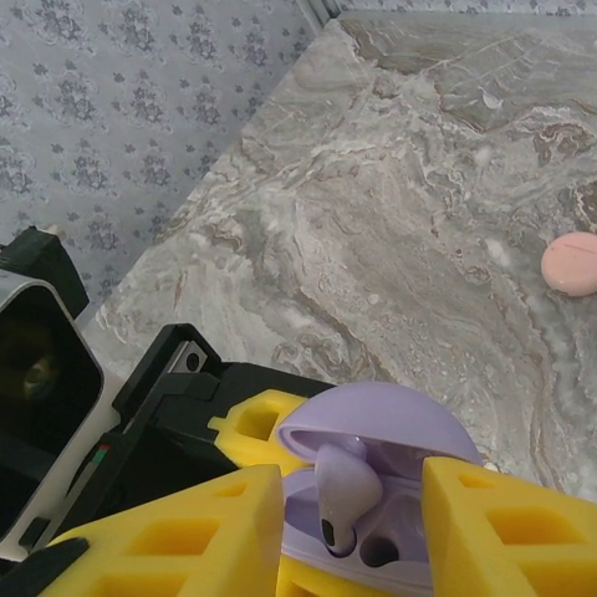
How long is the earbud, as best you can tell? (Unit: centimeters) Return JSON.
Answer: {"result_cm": 2.3}
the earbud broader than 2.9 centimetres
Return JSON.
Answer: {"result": false}
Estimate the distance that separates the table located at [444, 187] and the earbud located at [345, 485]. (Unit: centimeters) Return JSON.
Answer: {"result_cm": 39.5}
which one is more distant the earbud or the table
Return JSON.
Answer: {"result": "table"}
